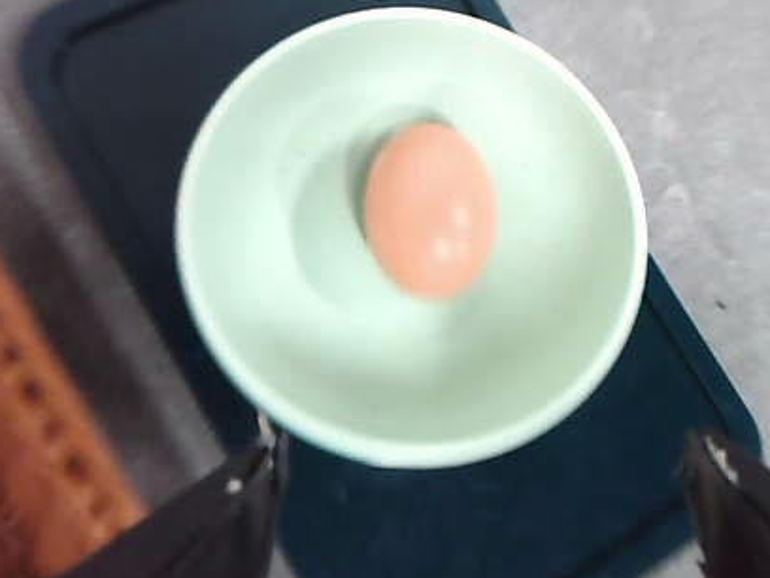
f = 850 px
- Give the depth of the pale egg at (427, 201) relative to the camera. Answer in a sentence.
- The distance between the lens and the pale egg at (427, 201) is 28.9 centimeters.
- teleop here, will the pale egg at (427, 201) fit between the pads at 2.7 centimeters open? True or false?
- false
